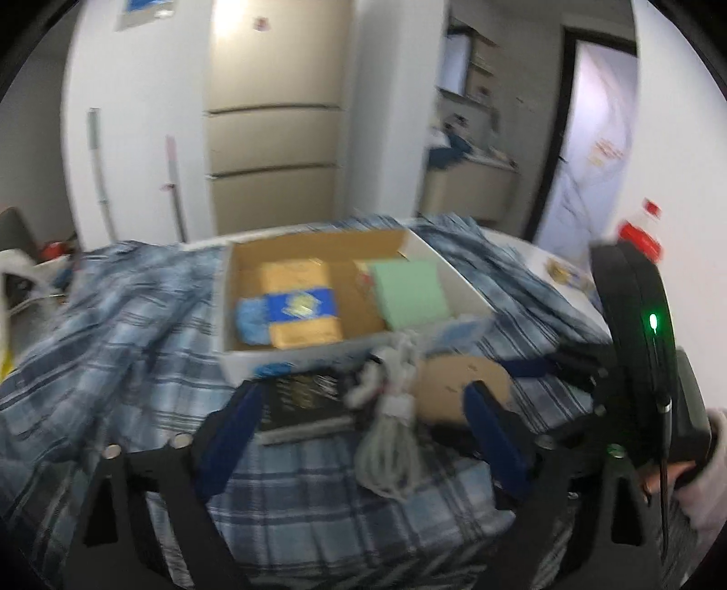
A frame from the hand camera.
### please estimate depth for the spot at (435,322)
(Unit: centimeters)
26.1

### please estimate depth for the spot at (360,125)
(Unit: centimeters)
129.4

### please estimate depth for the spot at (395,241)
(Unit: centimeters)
37.7

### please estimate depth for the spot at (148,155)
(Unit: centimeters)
96.8

